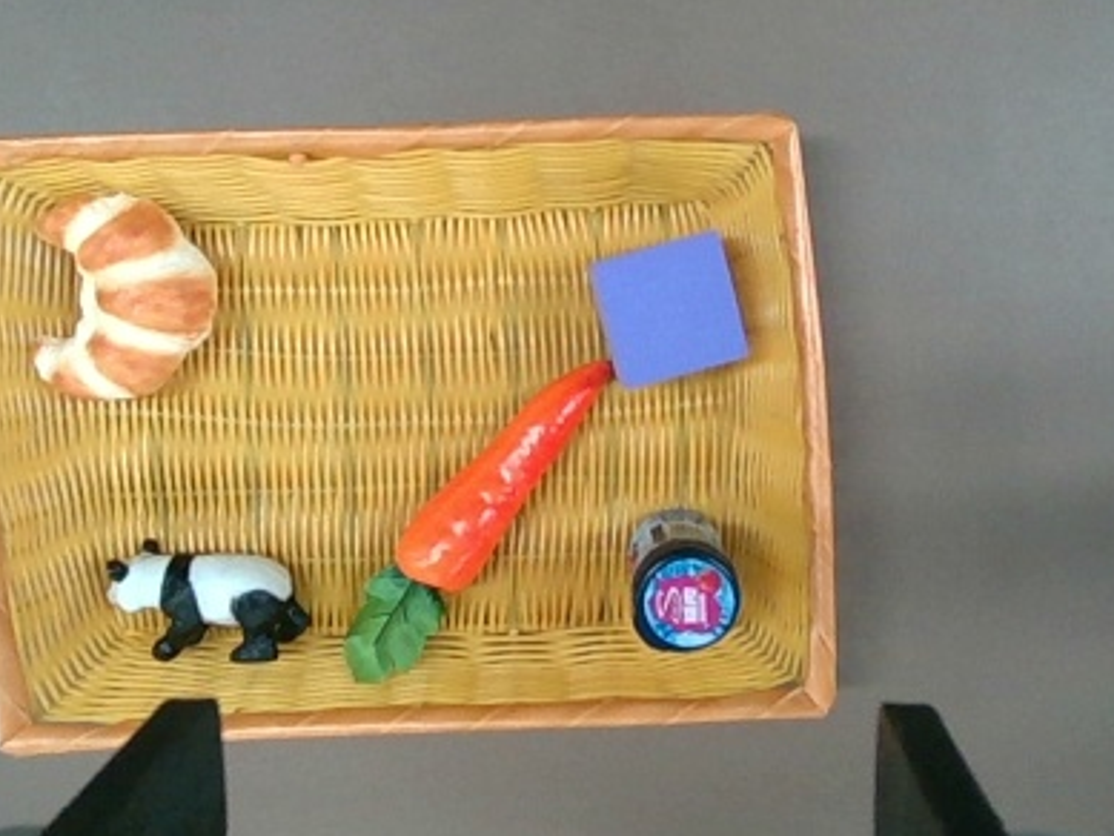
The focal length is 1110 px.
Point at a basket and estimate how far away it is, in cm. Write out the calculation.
Position in the image: (402, 264)
Edges: (374, 129), (402, 729)
Size in the image = √((402 - 374)² + (729 - 129)²) = 601 px
True size ≈ 27.8 cm
Depth = focal length × true size / size in the image = 1110 × 27.8 / 601 = 51.3 cm
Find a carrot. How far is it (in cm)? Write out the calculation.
Position in the image: (453, 536)
Edges: (421, 582), (561, 376)
Size in the image = √((561 - 421)² + (582 - 376)²) = 249 px
True size ≈ 12.1 cm
Depth = focal length × true size / size in the image = 1110 × 12.1 / 249 = 53.9 cm
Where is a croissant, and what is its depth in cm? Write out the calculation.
Position in the image: (147, 282)
Edges: (124, 396), (129, 196)
Size in the image = √((129 - 124)² + (396 - 196)²) = 200 px
True size ≈ 9.5 cm
Depth = focal length × true size / size in the image = 1110 × 9.5 / 200 = 52.7 cm
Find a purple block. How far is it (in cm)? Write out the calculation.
Position in the image: (671, 316)
Edges: (602, 328), (735, 292)
Size in the image = √((735 - 602)² + (328 - 292)²) = 138 px
True size ≈ 6.3 cm
Depth = focal length × true size / size in the image = 1110 × 6.3 / 138 = 50.7 cm
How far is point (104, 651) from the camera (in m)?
0.551
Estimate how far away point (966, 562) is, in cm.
59.0
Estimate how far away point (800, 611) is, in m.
0.527
